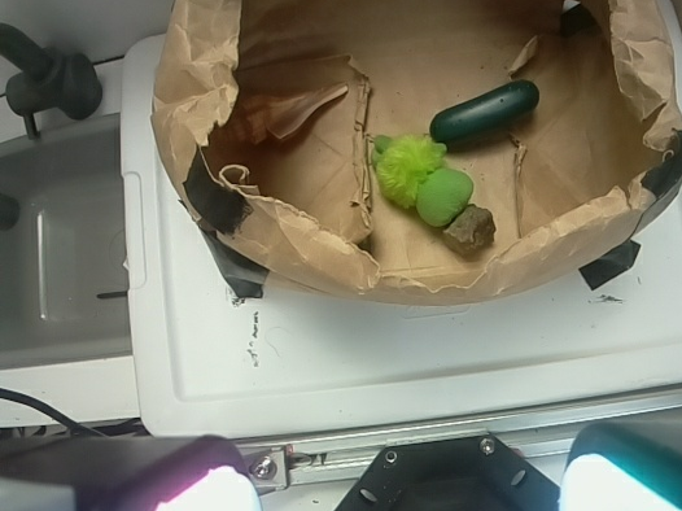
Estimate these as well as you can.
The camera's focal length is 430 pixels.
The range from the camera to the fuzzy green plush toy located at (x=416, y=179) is ten inches.
